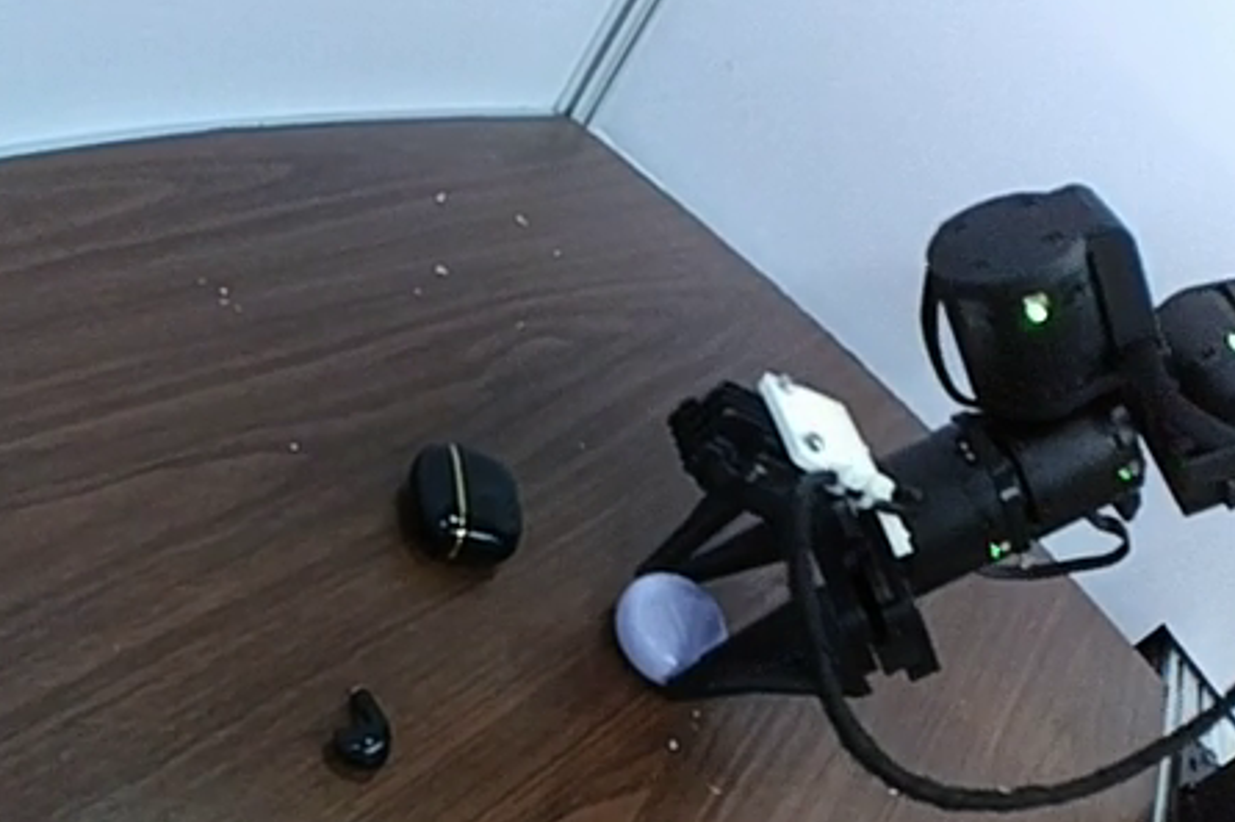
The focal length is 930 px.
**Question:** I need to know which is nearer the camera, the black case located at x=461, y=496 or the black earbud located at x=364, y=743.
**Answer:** the black earbud

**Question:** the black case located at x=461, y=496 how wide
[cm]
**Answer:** approximately 4.6 centimetres

